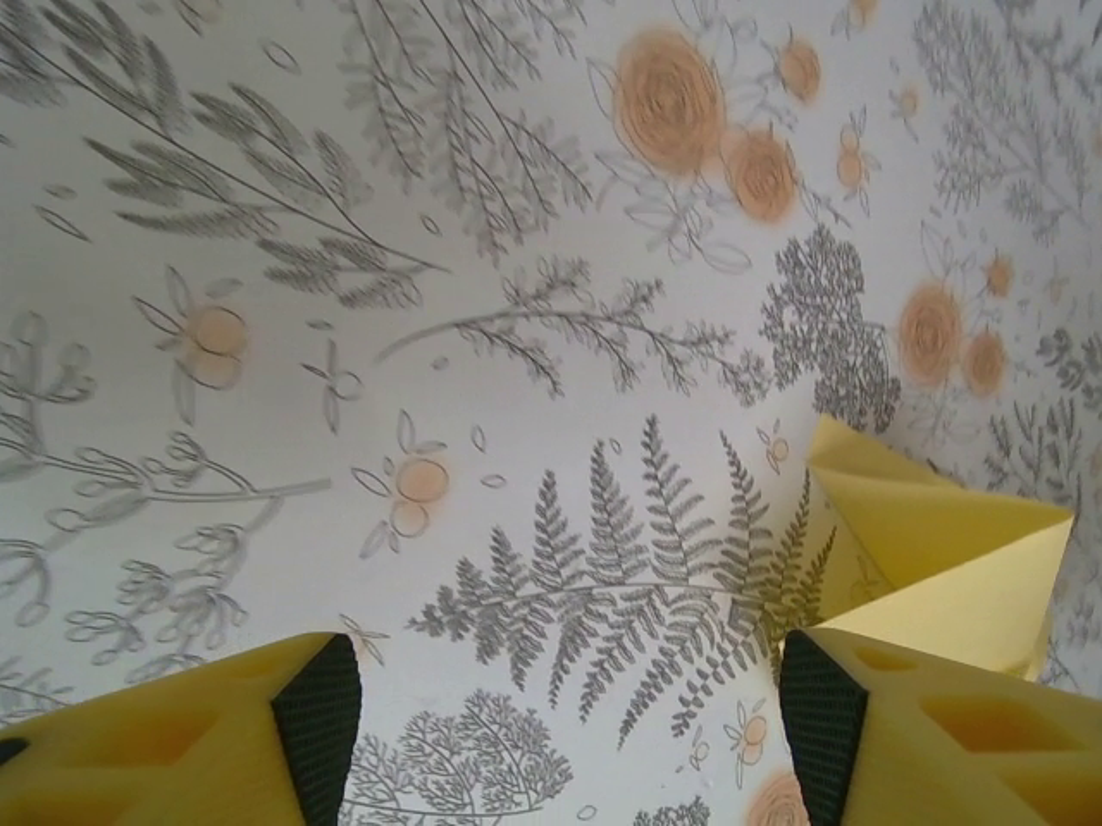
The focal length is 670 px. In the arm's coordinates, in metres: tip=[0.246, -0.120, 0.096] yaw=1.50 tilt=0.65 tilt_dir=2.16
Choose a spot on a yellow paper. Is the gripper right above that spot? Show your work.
Yellow paper: pixel (942, 532)
Where the gripper would land: (393, 534)
Error right in the picture: about 0.173 m
Error up in the picture: about -0.017 m
Picture right, in the arm's axes = (cos(yaw), sin(yaw)) = (cos(1.50), sin(1.50)) = (0.071, 0.997)
Picture up, in the arm's axes = (-sin(yaw), cos(yaw)) = (-0.997, 0.071)
Move = error right * picture right + error up * picture up = 0.173 * (0.071, 0.997) + (-0.017) * (-0.997, 0.071) = (0.029, 0.171) m
Target = tip + move = (0.246, -0.120) + (0.029, 0.171) = (0.275, 0.051) m
Length of the move = sqrt(0.029^2 + 0.171^2) = 0.173 m
Lined up (within 0.02 m)? 0.173 >= 0.02, so no
